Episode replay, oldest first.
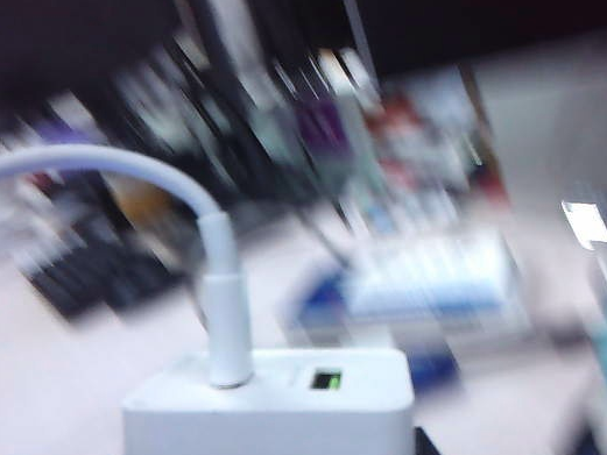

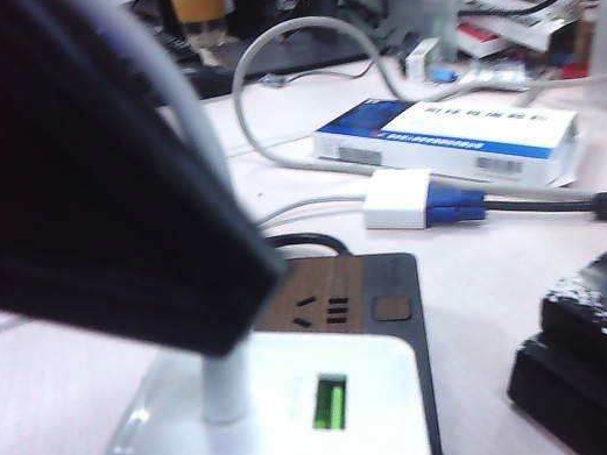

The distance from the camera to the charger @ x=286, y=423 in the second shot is 3.0 in.
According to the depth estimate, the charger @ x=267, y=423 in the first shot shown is 2.9 in from the camera.
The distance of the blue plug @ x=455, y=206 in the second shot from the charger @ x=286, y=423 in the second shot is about 10.8 in.
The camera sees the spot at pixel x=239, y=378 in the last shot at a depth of 3.0 in.
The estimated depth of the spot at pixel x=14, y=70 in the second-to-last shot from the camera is 48.0 in.
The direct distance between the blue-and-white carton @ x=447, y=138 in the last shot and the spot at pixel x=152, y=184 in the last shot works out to 14.6 in.
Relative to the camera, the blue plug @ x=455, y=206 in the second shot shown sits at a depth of 12.9 in.
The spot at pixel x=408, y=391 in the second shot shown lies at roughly 3.2 in from the camera.
